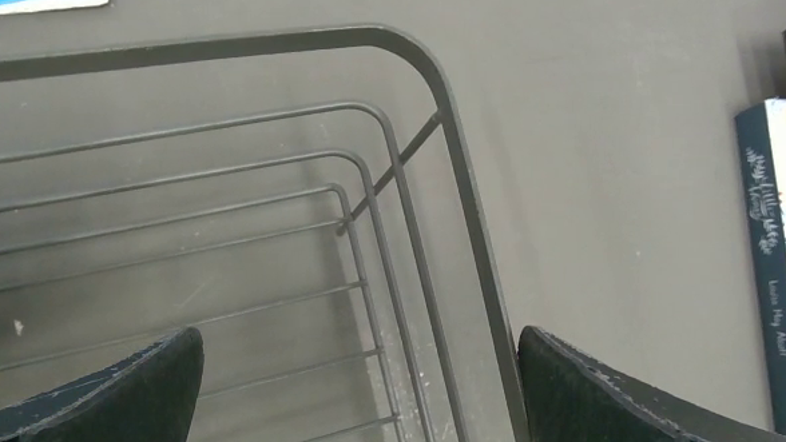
**The gripper tips — how far from the blue book near (769, 132)?**
about 29.0 cm

